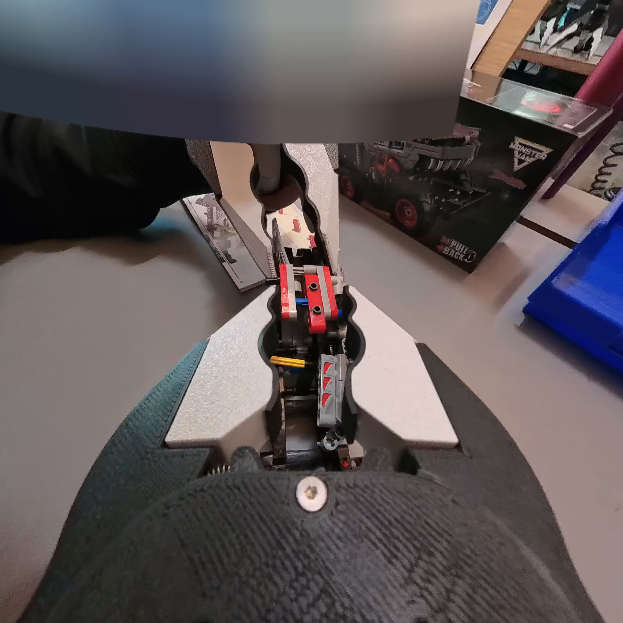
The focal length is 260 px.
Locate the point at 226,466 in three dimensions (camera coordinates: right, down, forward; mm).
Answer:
(-22, 40, 67)

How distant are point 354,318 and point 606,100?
46.6 cm

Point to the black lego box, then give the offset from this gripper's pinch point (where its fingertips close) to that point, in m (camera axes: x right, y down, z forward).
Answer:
(455, 189), offset (0.144, -0.108, 0.109)

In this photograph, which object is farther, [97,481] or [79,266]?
[79,266]

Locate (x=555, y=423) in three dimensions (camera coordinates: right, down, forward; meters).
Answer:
(0.193, 0.089, 0.207)

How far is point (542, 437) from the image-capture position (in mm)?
200

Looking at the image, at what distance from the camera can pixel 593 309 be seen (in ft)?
0.697

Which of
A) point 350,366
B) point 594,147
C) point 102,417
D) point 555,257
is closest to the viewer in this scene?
point 350,366

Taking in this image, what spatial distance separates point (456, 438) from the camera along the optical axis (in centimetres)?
6.3

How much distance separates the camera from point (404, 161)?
284 millimetres

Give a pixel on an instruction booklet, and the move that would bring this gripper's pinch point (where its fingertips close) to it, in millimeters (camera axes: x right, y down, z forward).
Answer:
[225, 239], offset (-100, -70, 153)

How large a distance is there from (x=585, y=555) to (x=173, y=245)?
421 millimetres

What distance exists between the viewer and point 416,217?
1.017 feet

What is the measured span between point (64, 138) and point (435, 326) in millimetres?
381

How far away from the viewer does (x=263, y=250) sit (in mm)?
157

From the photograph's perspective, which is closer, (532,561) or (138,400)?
(532,561)

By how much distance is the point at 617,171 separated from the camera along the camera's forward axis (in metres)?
1.108

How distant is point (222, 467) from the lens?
0.067 metres

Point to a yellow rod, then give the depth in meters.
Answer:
[286, 361], 0.148 meters

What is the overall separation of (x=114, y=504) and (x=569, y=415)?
299mm
